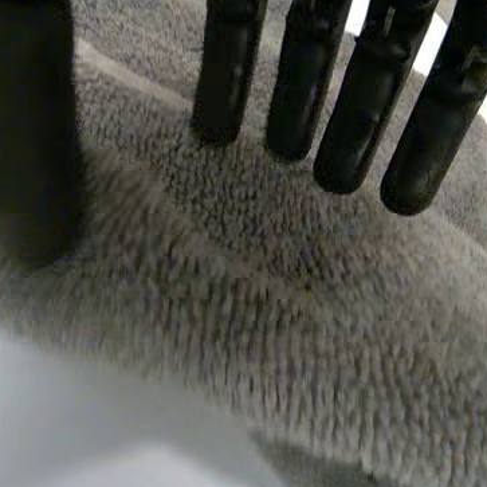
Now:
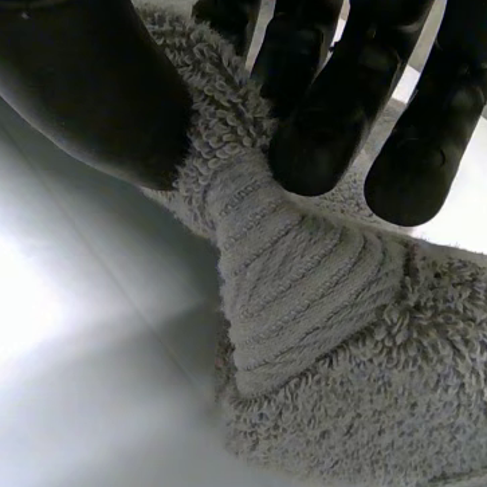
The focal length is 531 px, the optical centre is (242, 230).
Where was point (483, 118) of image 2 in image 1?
out of view
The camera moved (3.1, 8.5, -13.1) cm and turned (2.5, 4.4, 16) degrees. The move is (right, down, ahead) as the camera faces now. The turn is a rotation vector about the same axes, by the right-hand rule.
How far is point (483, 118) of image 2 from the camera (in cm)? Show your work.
In image 1: out of view, so can't triangulate
Depth by eye ≈ 60.4 cm
